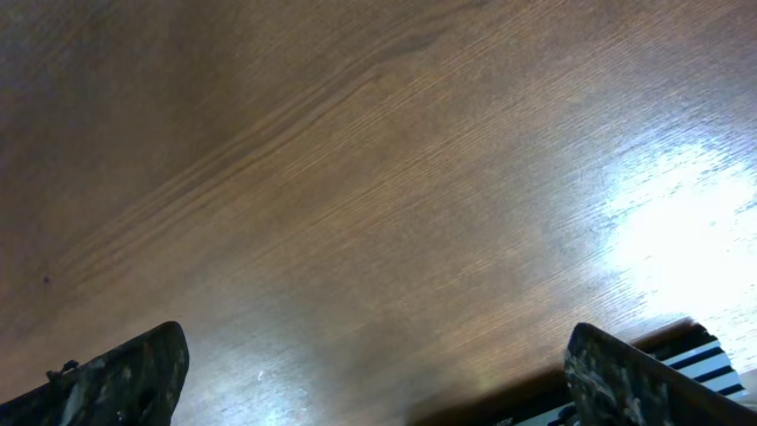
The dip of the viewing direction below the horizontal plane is 72 deg.
